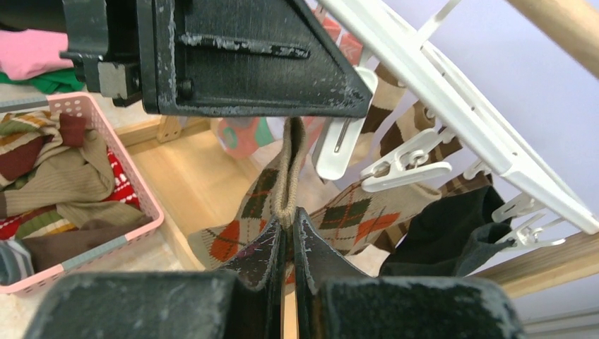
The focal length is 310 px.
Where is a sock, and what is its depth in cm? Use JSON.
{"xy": [448, 245], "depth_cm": 34.5}
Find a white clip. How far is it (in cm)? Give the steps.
Position in the image: (523, 234)
Endpoints: (527, 220), (532, 248)
Size in pixels = sqrt((532 - 527)^2 + (248 - 220)^2) = 28 px
Real size: about 2.5 cm
Distance = focal length * real size / size in pixels = 310 * 2.5 / 28 = 27.7 cm
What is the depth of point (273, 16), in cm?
10.6
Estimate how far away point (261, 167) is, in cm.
70.6
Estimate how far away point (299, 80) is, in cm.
11.6
